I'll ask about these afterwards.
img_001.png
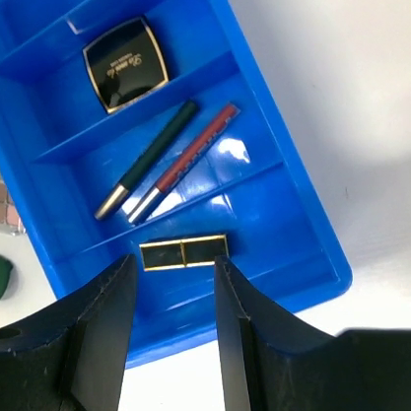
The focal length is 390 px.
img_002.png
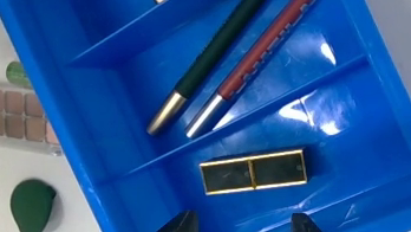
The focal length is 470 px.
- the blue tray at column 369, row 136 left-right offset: right: 0.076 meters
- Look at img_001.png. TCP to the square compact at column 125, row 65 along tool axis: 0.213 meters
